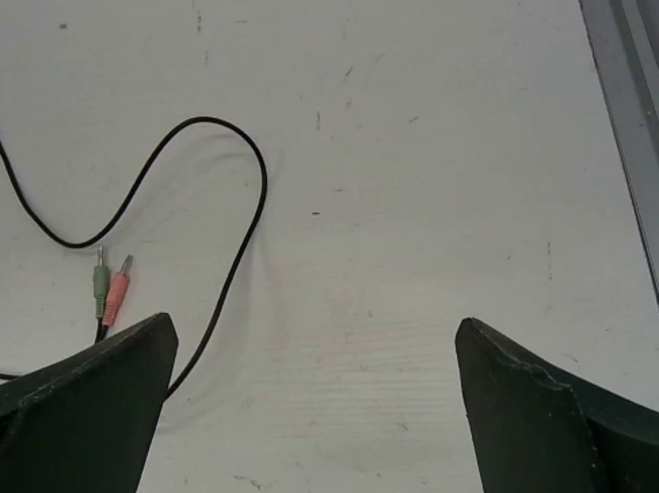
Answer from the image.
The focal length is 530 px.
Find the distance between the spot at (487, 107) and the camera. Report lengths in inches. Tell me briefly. Roughly 13.8 in.
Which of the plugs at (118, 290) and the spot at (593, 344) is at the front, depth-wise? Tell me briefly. The spot at (593, 344) is nearer the lens.
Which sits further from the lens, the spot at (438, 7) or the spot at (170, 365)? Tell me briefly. The spot at (438, 7), it's more distant.
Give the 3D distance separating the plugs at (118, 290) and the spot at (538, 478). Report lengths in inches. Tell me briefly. Around 11.4 in.
